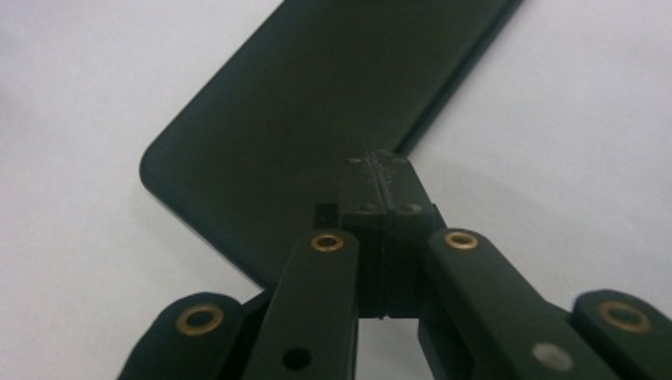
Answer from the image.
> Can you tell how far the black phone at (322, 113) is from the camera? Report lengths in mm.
That's 128 mm.
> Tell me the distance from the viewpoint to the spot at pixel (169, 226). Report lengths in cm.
Its depth is about 13.4 cm.
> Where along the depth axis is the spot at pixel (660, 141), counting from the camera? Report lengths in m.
Its depth is about 0.112 m.
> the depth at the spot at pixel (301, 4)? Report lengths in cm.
Around 14.9 cm.
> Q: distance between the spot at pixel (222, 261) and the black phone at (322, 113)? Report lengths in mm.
About 59 mm apart.
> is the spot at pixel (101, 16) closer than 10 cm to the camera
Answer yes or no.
No
